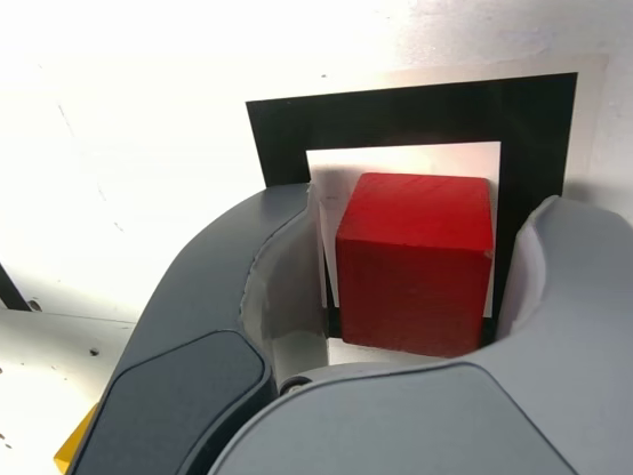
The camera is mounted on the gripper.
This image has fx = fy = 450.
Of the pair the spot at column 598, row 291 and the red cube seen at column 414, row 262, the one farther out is the red cube seen at column 414, row 262.
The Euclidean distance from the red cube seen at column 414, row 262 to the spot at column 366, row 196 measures 1.2 inches.
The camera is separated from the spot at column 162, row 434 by 2.5 inches.
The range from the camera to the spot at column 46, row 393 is 12.3 inches.
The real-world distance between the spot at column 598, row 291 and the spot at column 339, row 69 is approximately 3.7 inches.
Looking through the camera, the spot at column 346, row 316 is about 5.2 inches away.
